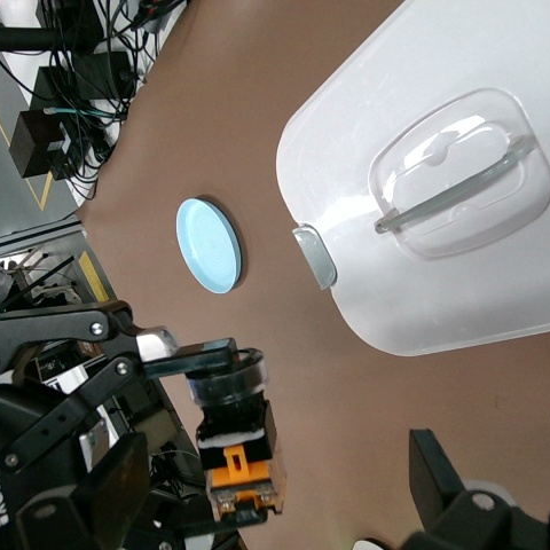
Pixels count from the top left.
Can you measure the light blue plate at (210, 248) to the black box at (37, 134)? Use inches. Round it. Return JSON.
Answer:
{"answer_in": 22}
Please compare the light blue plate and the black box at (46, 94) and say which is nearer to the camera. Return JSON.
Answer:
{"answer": "light blue plate"}
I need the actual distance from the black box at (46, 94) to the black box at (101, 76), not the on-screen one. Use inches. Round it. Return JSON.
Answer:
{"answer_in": 9}
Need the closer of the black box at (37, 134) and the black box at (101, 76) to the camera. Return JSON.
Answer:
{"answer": "black box at (101, 76)"}
